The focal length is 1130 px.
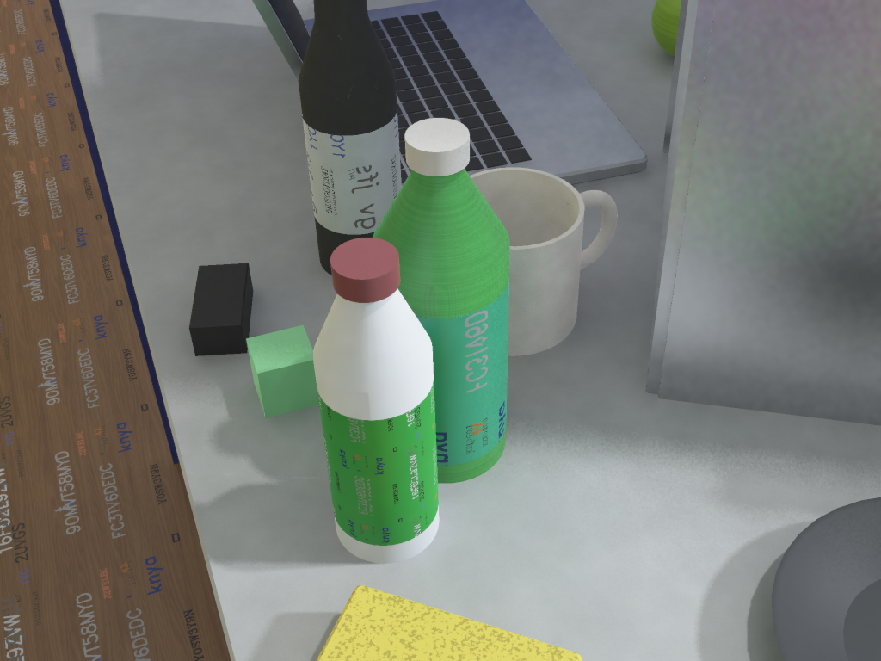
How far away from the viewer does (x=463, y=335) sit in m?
0.558

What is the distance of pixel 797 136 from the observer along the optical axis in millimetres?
544

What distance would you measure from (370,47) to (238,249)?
0.196 meters

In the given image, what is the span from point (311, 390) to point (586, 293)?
20.2 cm

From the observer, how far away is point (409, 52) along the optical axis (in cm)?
98.4

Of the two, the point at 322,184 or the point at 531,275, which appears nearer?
the point at 531,275

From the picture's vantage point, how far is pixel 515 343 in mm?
699

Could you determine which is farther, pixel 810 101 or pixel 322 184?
pixel 322 184

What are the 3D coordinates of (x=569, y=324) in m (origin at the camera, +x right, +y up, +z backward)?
(0.082, 0.004, -0.714)

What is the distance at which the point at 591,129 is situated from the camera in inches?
34.74

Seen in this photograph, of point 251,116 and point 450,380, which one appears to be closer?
point 450,380

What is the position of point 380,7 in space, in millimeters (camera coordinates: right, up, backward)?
(-57, 310, -1080)

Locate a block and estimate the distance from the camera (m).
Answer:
(283,371), 0.652 m

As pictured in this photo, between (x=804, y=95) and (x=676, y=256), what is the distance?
0.115m

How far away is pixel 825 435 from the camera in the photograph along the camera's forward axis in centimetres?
64.9

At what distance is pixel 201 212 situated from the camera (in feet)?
2.729

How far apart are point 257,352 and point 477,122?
0.323m

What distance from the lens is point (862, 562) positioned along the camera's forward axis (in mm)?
571
